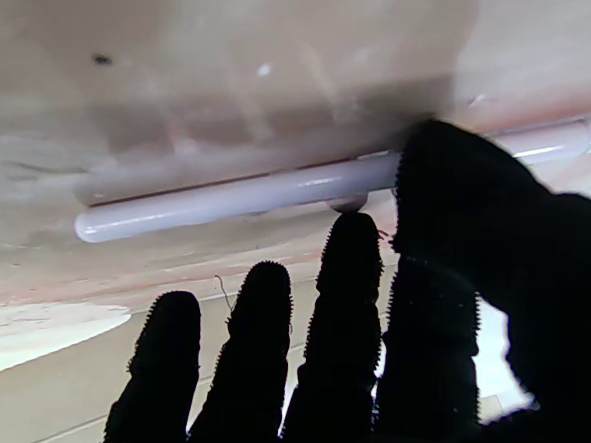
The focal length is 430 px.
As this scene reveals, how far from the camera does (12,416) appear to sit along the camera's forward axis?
321 mm

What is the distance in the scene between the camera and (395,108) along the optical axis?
80mm

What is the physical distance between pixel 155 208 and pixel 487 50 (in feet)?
0.260

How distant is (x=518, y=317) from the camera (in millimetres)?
59

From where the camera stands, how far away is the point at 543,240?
58 mm

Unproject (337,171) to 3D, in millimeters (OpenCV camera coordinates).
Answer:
(10, -12, 103)

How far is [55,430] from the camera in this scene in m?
0.318

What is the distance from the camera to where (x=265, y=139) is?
3.38 inches

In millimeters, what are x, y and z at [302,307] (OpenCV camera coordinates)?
(7, 74, 368)

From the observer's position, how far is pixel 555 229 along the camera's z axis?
0.058 meters

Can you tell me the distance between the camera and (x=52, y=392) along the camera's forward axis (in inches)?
12.90

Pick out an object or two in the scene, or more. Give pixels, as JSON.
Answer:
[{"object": "smooth white brush", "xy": [239, 201]}]
